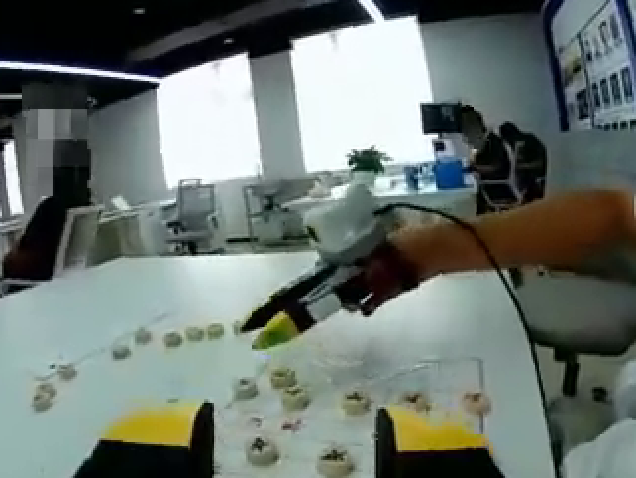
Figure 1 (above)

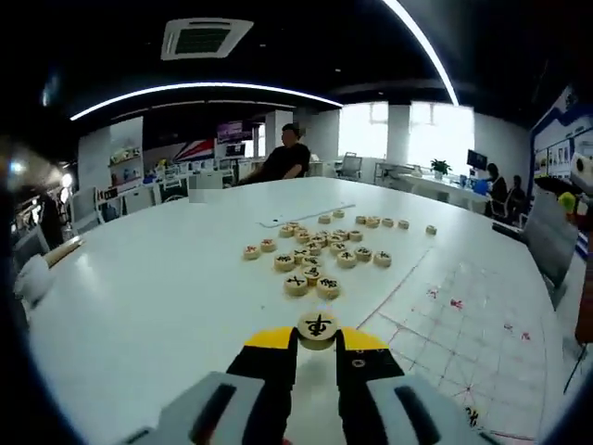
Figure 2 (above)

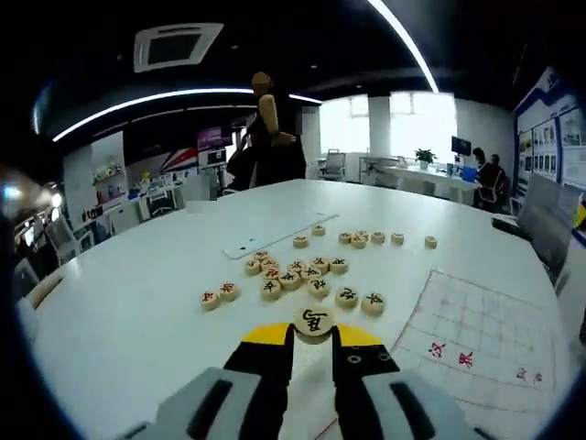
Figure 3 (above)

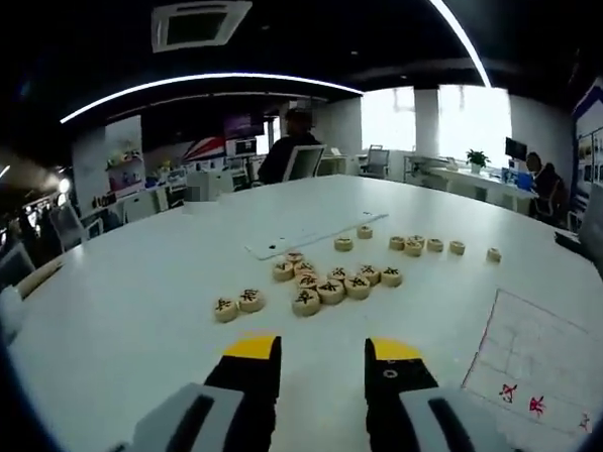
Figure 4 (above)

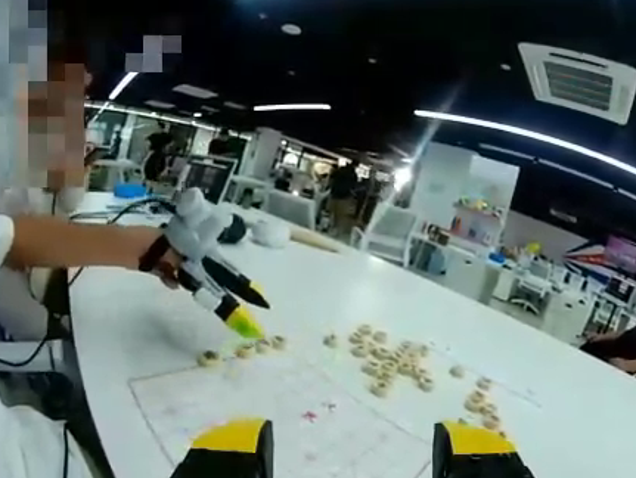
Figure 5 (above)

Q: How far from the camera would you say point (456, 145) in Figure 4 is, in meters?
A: 3.35 metres
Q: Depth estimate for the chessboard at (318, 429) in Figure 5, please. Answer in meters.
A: 0.30 metres
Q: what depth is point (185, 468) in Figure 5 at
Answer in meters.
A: 0.07 metres
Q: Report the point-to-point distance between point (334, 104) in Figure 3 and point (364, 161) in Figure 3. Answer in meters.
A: 2.06 metres
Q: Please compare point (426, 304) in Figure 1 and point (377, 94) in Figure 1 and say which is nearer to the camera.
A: Point (426, 304) in Figure 1
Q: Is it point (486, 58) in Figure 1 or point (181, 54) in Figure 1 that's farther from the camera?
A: Point (181, 54) in Figure 1
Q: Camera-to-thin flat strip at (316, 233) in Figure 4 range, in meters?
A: 0.36 metres
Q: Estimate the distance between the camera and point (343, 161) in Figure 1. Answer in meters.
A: 4.93 metres
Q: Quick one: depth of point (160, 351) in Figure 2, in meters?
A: 0.12 metres
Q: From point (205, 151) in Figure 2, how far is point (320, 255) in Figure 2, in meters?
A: 5.78 metres
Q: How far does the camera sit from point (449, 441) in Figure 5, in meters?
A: 0.08 metres
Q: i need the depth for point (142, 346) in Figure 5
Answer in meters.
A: 0.36 metres
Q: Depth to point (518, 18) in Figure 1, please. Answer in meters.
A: 4.07 metres
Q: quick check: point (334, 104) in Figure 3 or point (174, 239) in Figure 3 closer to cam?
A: Point (174, 239) in Figure 3
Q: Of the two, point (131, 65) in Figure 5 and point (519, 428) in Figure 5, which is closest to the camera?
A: Point (519, 428) in Figure 5
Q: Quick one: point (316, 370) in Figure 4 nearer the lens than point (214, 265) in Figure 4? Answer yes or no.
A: Yes
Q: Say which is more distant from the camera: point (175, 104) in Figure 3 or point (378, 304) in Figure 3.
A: Point (175, 104) in Figure 3
